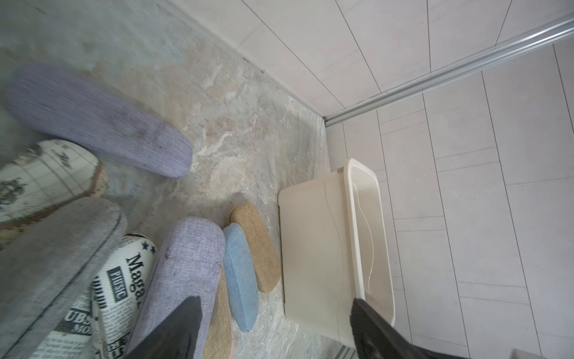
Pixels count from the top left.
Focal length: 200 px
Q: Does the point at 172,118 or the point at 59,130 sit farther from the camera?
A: the point at 172,118
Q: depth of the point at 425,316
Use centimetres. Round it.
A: approximately 59 cm
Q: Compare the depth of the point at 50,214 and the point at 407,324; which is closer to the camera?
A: the point at 50,214
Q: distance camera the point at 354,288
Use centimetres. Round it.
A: approximately 32 cm
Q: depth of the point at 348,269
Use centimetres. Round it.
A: approximately 33 cm
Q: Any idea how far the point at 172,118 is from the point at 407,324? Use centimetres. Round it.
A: approximately 81 cm
